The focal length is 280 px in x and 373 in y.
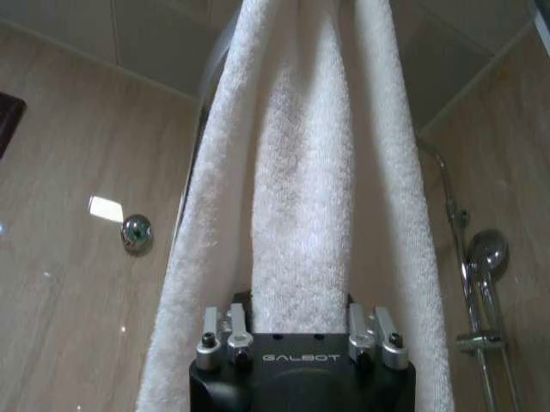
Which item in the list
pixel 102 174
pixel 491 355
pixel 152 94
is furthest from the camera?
pixel 152 94

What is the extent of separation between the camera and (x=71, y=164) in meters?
0.87

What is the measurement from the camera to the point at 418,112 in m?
1.06

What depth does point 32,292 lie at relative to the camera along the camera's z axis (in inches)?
29.57

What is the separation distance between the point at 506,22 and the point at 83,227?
133.7 cm

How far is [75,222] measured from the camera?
32.52 inches

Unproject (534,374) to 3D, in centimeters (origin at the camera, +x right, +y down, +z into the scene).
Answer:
(63.8, 30.5, 69.2)

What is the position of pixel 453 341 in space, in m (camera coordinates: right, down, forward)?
(0.560, 0.312, 0.885)

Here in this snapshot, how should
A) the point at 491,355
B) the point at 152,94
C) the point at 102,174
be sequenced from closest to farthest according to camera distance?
the point at 491,355 < the point at 102,174 < the point at 152,94

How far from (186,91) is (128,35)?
0.736 ft

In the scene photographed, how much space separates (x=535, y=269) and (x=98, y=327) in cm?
117.5

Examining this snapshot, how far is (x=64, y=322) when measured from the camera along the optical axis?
75.7 centimetres

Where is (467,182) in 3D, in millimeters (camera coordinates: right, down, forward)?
(632, -71, 924)

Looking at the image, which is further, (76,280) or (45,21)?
(45,21)

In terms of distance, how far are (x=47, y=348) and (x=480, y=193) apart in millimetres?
1290

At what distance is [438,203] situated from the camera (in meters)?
1.01

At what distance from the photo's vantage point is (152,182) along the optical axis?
3.083 ft

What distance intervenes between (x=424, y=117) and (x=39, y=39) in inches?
54.52

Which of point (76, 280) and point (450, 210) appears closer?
point (76, 280)

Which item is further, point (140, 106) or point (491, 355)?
point (140, 106)

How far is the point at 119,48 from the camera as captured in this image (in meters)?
0.97

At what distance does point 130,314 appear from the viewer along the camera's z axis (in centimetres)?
81.5

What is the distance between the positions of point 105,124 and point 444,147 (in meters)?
1.20
